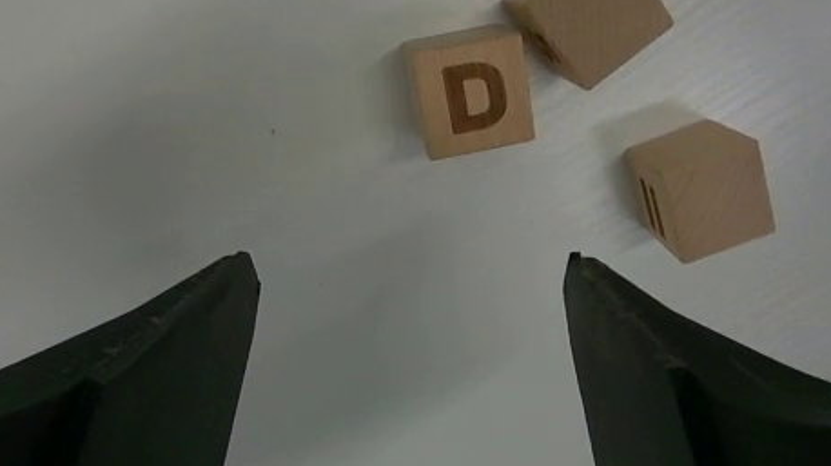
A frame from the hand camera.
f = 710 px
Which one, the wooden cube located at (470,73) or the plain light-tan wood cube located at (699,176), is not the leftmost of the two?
the plain light-tan wood cube
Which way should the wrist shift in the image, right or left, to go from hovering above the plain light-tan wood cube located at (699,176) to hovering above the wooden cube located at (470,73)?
left
